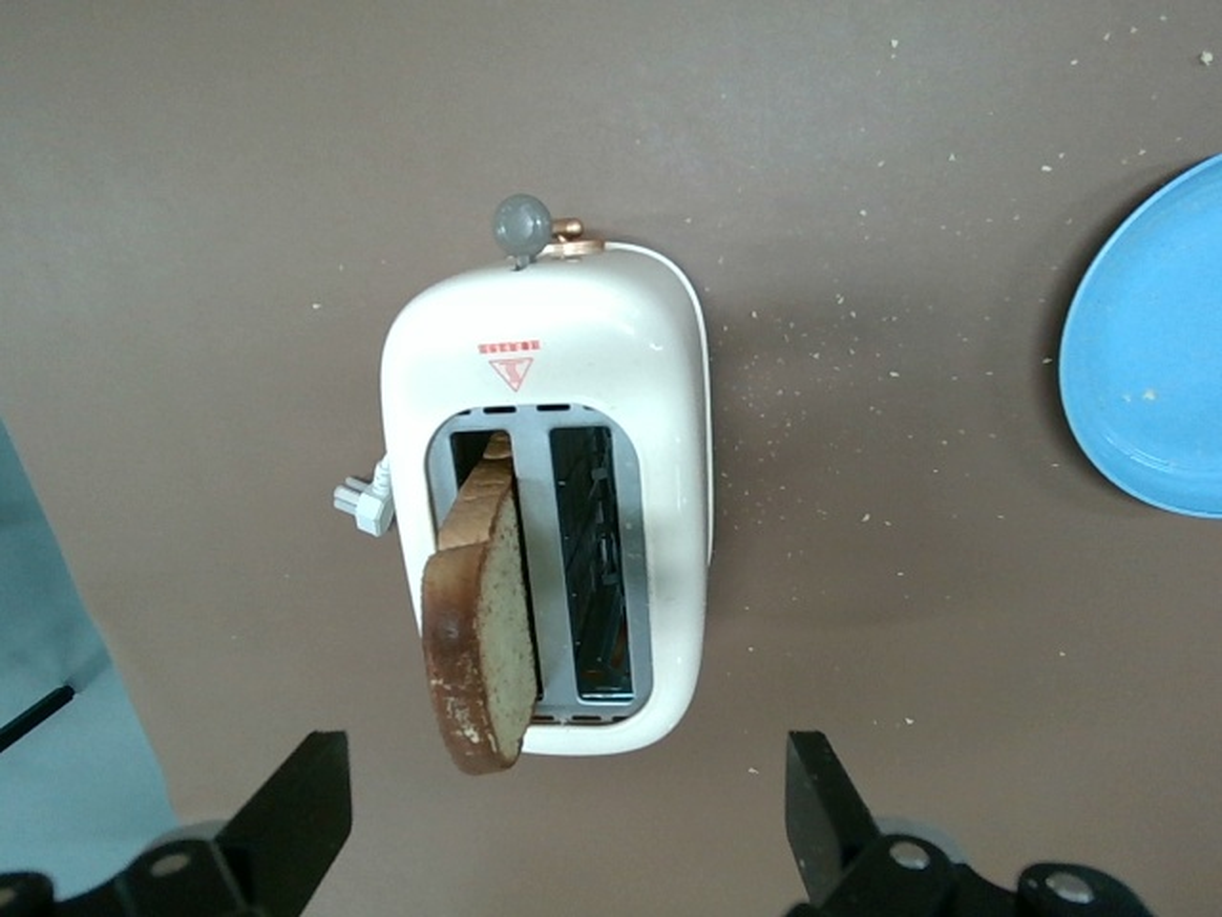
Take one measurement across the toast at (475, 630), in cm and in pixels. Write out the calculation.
Actual span: about 10.7 cm
Edge pixels: (460, 488), (491, 773)
Span in pixels = sqrt((491 - 460)^2 + (773 - 488)^2) = 287 px
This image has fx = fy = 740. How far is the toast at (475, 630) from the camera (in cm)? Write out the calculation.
Depth = focal length * actual span / span in pixels = 740 * 10.7 / 287 = 27.6 cm
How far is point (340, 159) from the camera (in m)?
0.42
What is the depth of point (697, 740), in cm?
52.5
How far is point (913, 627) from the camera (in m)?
0.48
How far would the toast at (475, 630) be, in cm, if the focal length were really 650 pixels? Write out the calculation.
Depth = focal length * actual span / span in pixels = 650 * 10.7 / 287 = 24.2 cm
